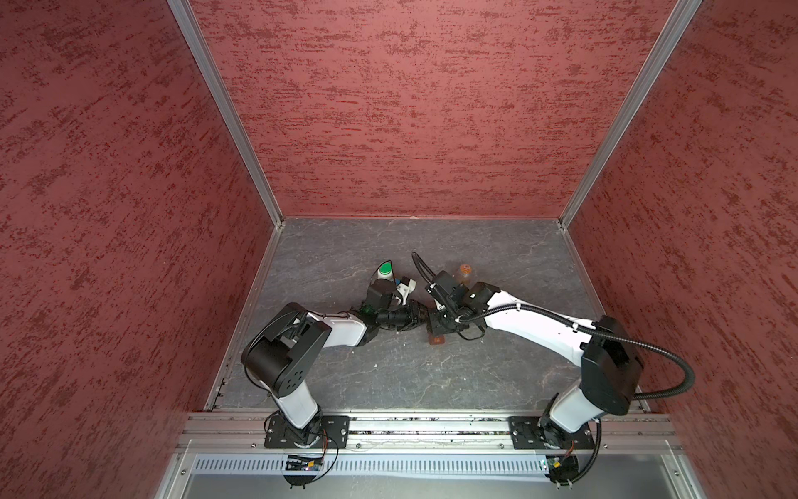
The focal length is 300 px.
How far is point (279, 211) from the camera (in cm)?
125.7
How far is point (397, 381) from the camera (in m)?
0.843
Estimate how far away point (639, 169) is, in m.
0.881
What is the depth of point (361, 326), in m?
0.672
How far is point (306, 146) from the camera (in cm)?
101.9
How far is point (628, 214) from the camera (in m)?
0.923
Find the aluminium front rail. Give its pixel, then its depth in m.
(202, 433), 0.780 m
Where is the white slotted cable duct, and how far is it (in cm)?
(534, 464), 72.3 cm
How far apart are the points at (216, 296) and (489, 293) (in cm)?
78.9
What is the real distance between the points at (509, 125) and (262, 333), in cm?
88.8
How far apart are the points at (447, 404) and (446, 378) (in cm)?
6.8
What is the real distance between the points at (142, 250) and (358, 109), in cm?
64.9
